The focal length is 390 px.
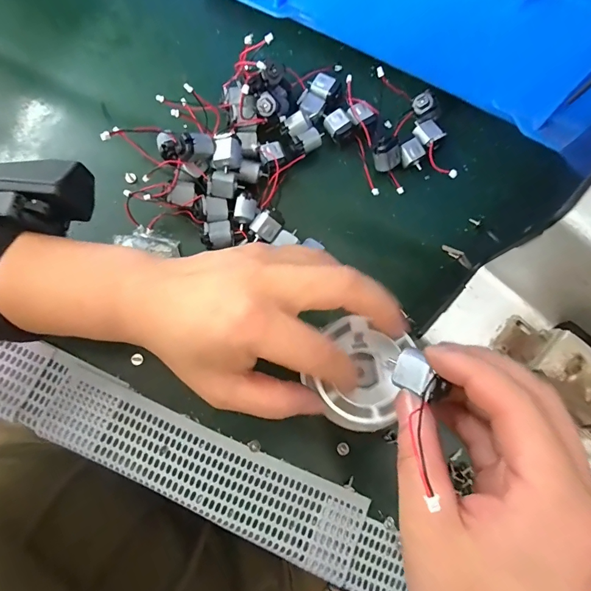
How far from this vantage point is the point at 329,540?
254 mm

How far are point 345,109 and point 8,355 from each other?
0.309 metres

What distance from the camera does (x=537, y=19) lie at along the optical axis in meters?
0.223

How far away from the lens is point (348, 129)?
29.9cm

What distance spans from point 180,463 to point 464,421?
187 mm

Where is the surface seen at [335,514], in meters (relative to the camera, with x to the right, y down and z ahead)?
(0.027, 0.146, 0.258)

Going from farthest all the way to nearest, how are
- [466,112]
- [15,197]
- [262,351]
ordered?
[466,112] → [15,197] → [262,351]

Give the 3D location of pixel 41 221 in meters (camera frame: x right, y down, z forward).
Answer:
(-0.143, -0.042, 0.218)

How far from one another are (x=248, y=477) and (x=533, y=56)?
0.329m

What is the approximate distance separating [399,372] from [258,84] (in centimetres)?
23.4

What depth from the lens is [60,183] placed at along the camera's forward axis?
0.212 m

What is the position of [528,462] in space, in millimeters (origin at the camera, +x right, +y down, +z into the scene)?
(72, 52, 120)

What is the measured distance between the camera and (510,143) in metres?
0.313

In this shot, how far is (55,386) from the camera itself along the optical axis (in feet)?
0.893

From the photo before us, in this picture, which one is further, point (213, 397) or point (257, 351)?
point (213, 397)

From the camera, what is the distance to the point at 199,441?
267 mm

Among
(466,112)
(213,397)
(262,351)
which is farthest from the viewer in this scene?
(466,112)

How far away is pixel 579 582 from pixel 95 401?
27.3cm

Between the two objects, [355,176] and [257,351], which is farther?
[355,176]

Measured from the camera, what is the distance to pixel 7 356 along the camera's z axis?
0.274 metres

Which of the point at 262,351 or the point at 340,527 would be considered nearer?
the point at 262,351

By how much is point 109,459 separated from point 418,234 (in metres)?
0.276

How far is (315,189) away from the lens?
312 millimetres
